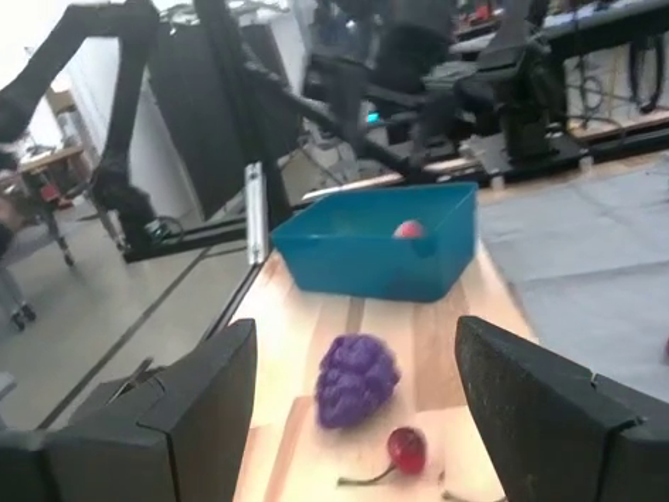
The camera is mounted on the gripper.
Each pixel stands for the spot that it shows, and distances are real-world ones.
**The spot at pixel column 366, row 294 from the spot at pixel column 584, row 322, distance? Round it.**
approximately 18 cm

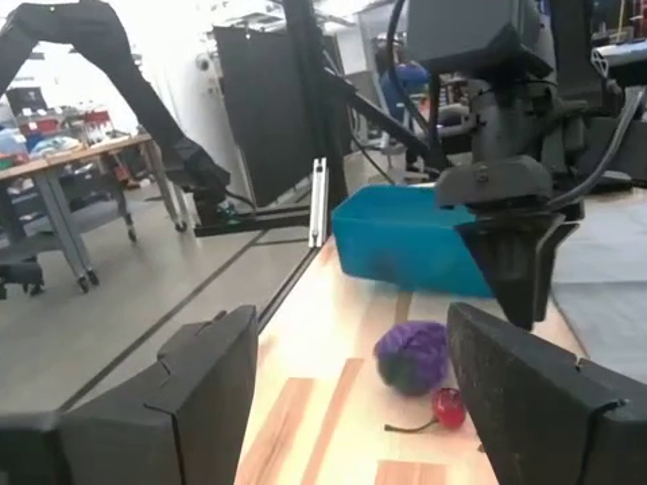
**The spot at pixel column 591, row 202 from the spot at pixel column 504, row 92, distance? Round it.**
approximately 38 cm

